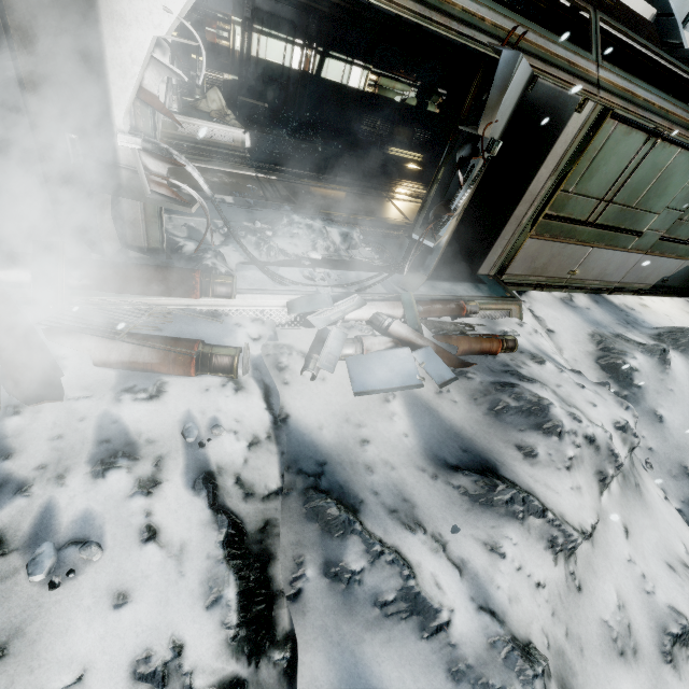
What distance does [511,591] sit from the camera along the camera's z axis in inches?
103

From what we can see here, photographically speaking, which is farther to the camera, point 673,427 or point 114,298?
point 673,427

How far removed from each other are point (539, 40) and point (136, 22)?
4.51 m

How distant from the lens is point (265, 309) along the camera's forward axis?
13.5ft

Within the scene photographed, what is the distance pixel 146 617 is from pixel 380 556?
1.44 metres

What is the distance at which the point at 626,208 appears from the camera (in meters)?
6.03

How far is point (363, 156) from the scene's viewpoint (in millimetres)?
10469

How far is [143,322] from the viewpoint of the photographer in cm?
315

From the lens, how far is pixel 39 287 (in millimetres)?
3092

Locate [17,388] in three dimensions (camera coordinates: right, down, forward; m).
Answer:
(-2.41, 0.32, 2.54)

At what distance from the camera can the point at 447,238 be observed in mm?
4973

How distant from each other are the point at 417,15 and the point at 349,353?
3.46m

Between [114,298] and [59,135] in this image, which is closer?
[59,135]

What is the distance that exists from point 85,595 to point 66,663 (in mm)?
256

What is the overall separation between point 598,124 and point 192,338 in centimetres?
597

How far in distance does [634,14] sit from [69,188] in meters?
9.98

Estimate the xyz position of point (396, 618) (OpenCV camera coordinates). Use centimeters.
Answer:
(35, 186, 234)

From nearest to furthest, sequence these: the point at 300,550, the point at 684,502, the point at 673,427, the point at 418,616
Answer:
the point at 418,616, the point at 300,550, the point at 684,502, the point at 673,427

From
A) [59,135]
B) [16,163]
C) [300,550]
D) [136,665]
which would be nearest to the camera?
[136,665]

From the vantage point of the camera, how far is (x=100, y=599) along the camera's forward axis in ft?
5.73

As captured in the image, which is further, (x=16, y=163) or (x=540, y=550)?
(x=16, y=163)

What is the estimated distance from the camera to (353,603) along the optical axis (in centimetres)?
238

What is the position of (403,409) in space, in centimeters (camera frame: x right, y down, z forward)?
(64, 72, 379)
